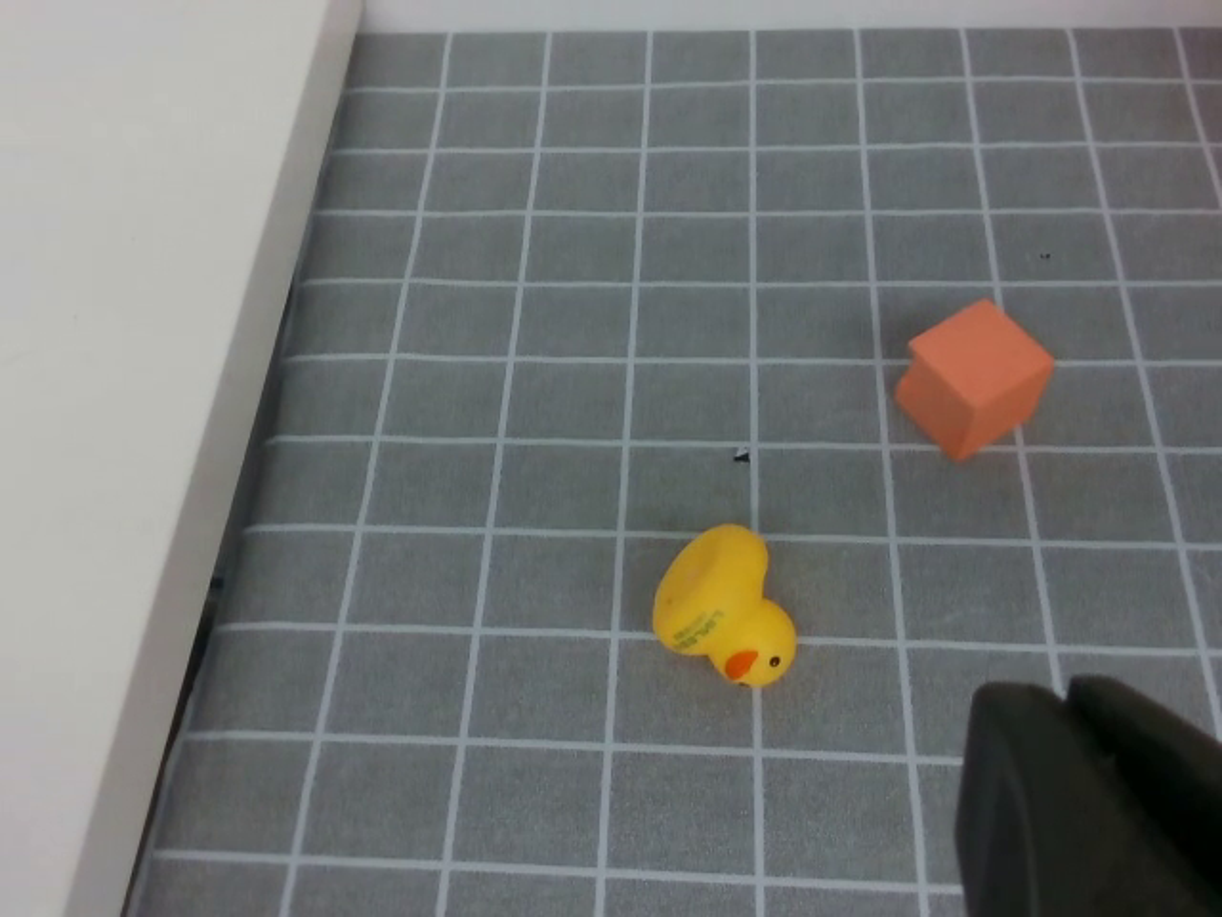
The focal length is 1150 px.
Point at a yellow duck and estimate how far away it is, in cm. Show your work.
Position in the image: (726, 608)
Endpoints: (668, 568), (797, 635)
Span in the image = √((797 - 668)² + (635 - 568)²) = 145 px
True span ≈ 4.8 cm
Depth = focal length · true span / span in the image = 1150 · 4.8 / 145 = 38.1 cm
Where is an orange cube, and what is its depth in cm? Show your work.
Position in the image: (976, 375)
Endpoints: (920, 429), (1020, 329)
Span in the image = √((1020 - 920)² + (429 - 329)²) = 141 px
True span ≈ 5.1 cm
Depth = focal length · true span / span in the image = 1150 · 5.1 / 141 = 41.6 cm
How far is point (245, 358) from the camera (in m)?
0.459
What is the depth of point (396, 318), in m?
0.496
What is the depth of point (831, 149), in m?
0.530
